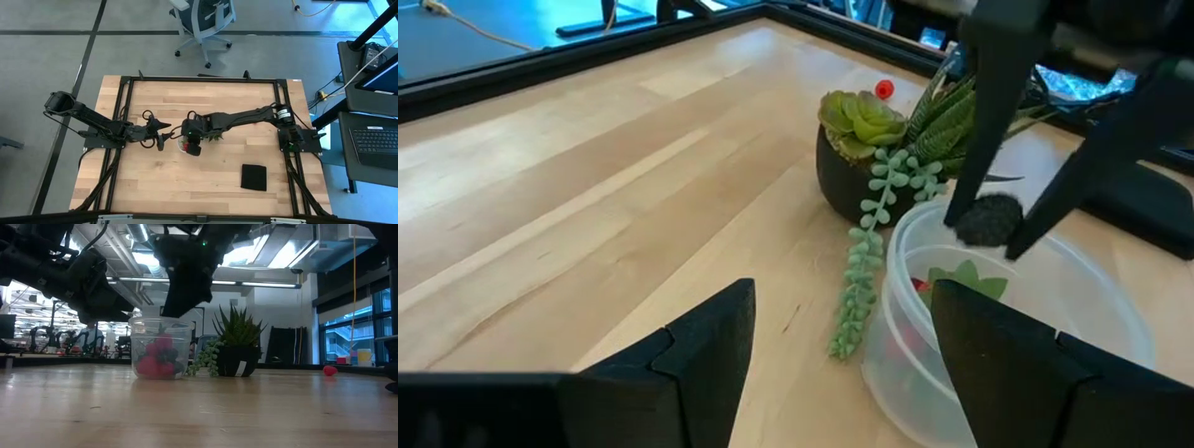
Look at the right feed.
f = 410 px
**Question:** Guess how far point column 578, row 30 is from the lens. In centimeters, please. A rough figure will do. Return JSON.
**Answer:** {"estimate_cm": 269}

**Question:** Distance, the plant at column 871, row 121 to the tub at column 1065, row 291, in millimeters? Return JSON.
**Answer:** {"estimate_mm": 152}

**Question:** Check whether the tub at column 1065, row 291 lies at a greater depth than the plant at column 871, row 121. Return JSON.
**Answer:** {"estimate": false}

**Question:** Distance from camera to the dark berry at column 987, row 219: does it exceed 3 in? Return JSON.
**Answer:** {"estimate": true}

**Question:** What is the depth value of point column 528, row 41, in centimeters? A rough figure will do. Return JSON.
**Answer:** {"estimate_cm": 243}

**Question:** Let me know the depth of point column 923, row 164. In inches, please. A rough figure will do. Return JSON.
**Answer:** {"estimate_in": 10}

